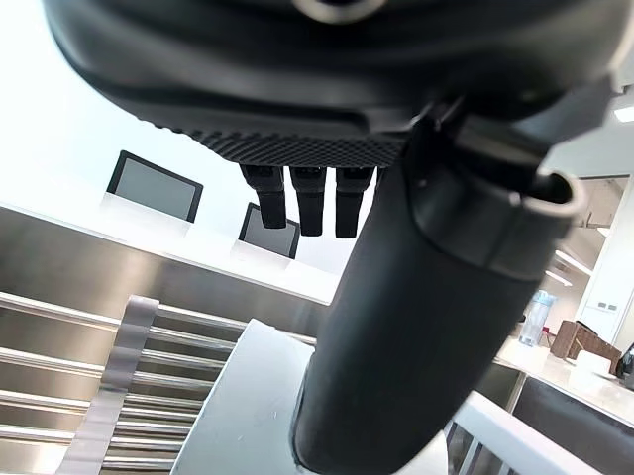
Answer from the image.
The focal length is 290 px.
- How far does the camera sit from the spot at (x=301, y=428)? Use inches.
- Depth: 3.2 inches.
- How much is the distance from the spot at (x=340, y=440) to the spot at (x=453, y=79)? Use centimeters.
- ~8.0 centimeters
